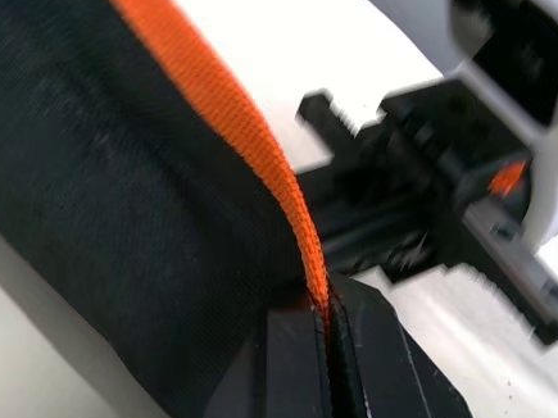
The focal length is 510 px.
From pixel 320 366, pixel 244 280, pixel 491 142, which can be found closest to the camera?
pixel 320 366

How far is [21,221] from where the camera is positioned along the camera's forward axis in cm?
12.1

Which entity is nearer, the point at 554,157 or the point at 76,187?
the point at 76,187

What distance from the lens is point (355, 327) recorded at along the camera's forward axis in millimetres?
72

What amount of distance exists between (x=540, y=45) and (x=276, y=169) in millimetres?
76

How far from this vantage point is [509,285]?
0.450 feet

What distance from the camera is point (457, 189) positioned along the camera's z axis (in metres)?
0.141

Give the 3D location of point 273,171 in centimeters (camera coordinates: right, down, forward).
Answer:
(-0.1, -0.6, 8.4)

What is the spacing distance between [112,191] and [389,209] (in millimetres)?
81

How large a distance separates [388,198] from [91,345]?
0.094m

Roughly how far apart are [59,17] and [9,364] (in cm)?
7.9

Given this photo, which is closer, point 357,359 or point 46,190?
point 357,359

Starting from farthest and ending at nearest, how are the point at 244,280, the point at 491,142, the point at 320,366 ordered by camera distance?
the point at 491,142, the point at 244,280, the point at 320,366

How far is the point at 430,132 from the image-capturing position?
0.149 m

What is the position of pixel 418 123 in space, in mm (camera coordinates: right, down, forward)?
(42, -25, 152)

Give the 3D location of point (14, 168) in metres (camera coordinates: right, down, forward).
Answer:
(-0.062, -0.009, 0.118)

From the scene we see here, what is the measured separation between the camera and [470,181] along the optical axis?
0.463 feet

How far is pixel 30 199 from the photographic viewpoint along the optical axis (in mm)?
119

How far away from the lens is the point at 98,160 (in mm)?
115

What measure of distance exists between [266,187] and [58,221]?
5.8 centimetres

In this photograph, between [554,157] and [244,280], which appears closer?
[244,280]

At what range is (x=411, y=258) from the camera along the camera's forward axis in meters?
0.166

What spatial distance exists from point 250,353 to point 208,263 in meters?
0.039
